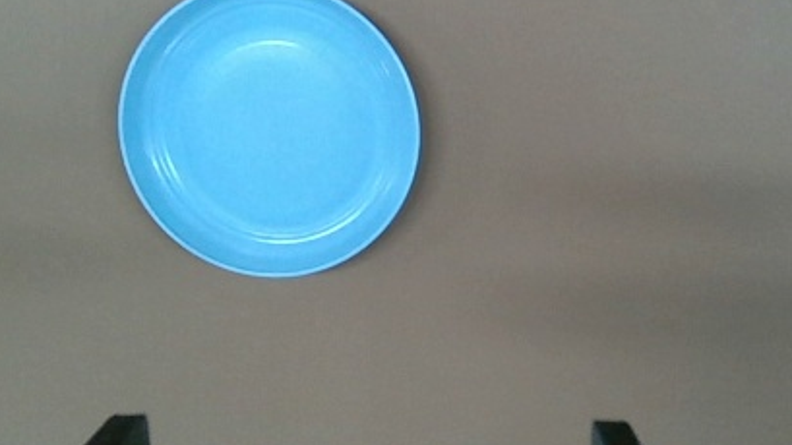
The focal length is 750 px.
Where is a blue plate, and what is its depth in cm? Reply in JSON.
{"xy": [270, 126], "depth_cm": 51.1}
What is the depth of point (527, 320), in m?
0.54
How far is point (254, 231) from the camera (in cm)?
52.5
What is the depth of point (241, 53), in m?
0.50
